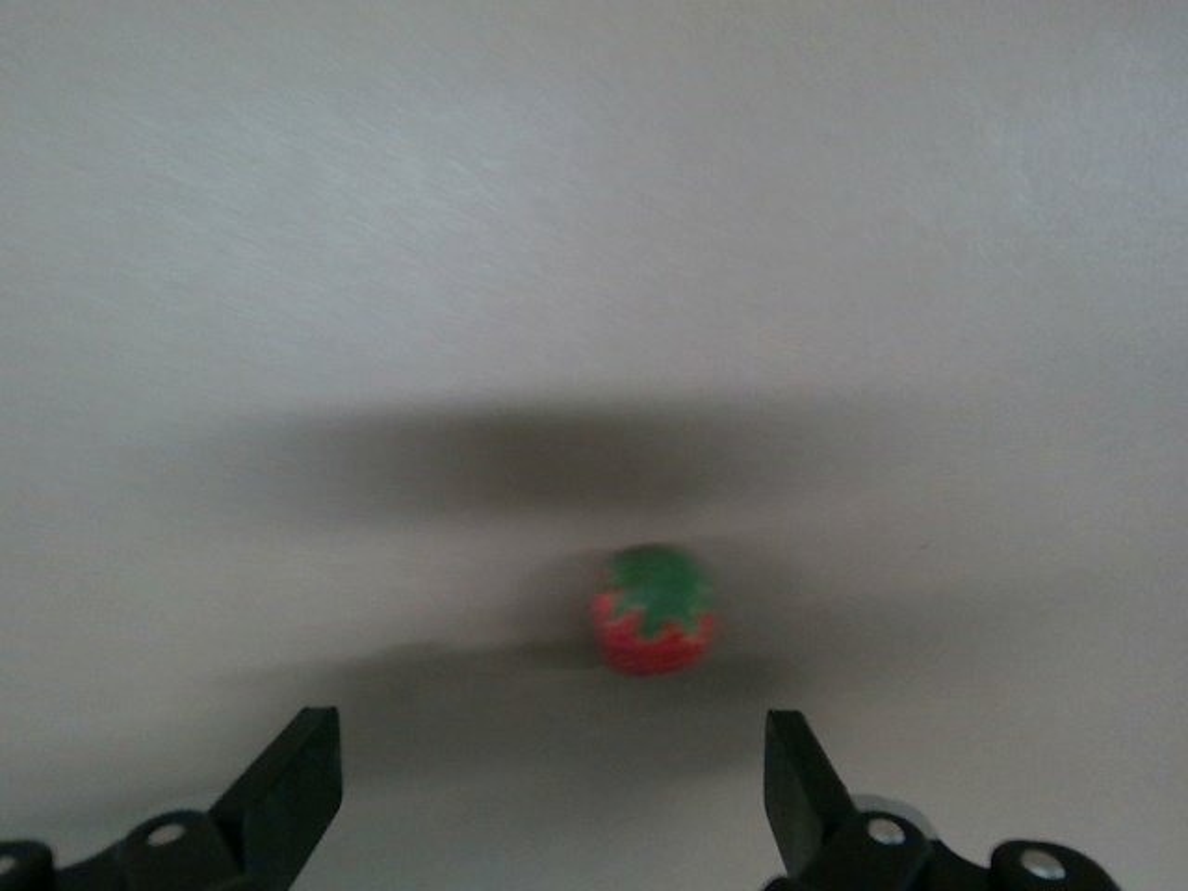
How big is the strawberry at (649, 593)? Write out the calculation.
True span ≈ 3.2 cm
Opposite edges: (642, 546), (662, 672)
Span in the image = √((662 − 642)² + (672 − 546)²) = 128 px
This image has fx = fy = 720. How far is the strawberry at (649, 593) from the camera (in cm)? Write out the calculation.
Depth = focal length × true span / span in the image = 720 × 3.2 / 128 = 18.0 cm
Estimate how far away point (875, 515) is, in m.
0.203
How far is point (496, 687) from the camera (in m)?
0.199
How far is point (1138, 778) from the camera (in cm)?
23.1
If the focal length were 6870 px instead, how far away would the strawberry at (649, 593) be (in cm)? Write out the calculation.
Depth = focal length × true span / span in the image = 6870 × 3.2 / 128 = 171.8 cm
